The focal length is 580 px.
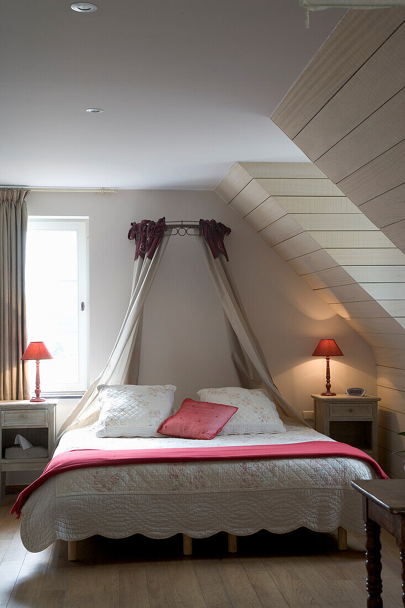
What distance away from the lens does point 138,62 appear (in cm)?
252

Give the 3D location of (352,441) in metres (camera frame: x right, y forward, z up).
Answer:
(1.28, 4.97, -1.17)

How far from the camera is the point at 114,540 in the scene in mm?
3656

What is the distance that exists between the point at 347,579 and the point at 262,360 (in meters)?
1.90

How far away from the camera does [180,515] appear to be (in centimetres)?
325

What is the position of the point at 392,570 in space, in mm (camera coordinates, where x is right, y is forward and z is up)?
(1023, 3156, -1435)

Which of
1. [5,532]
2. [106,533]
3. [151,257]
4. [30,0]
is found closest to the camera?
[30,0]

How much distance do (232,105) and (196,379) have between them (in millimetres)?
2545

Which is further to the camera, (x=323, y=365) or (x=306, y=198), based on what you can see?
(x=323, y=365)

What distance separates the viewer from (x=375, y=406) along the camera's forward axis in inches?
184

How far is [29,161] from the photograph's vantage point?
4090mm

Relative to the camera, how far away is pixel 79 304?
5.04m

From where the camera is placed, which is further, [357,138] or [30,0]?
[357,138]

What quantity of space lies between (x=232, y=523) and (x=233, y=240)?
250 cm

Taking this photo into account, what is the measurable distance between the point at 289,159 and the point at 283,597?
8.92 ft

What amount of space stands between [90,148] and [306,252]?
1735 mm

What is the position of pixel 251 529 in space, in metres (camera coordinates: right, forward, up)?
(0.28, 3.29, -1.27)

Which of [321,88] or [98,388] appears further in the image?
[98,388]

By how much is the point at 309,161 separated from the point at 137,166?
123 centimetres

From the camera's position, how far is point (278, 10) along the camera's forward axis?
6.89 feet

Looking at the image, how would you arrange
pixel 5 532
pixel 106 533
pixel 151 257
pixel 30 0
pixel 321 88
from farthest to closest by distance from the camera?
pixel 151 257 → pixel 5 532 → pixel 106 533 → pixel 321 88 → pixel 30 0

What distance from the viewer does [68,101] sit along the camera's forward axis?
118 inches

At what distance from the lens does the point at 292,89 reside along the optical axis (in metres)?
2.83
